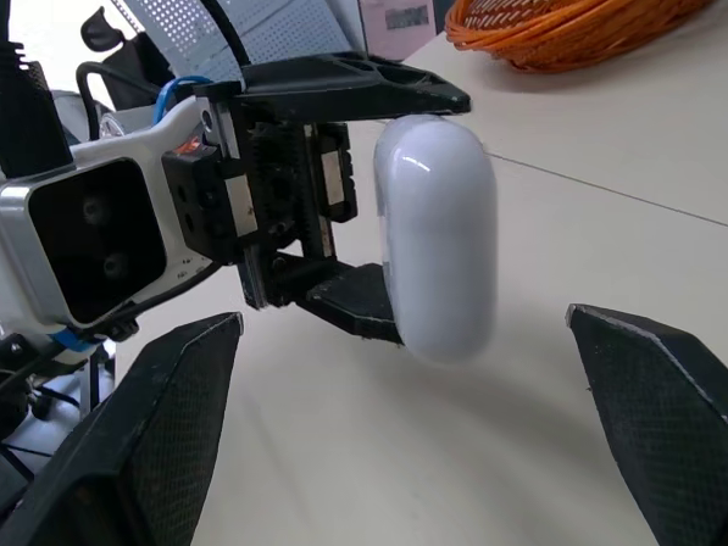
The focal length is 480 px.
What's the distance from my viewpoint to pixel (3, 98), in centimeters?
12.1 centimeters.
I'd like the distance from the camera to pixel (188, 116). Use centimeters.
15.6 centimeters.
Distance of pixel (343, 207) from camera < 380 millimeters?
Yes.
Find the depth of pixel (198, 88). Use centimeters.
14.3 centimeters.
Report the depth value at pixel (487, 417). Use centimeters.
23.2 centimeters.
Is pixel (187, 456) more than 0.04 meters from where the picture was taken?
Yes.
